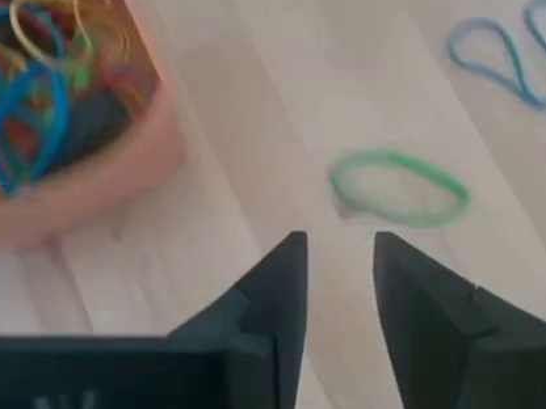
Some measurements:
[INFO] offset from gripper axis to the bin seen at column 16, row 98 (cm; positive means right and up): -15.0, 2.4
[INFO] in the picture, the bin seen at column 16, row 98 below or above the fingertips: above
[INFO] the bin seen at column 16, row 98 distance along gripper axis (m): 0.113
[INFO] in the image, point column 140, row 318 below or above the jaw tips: below
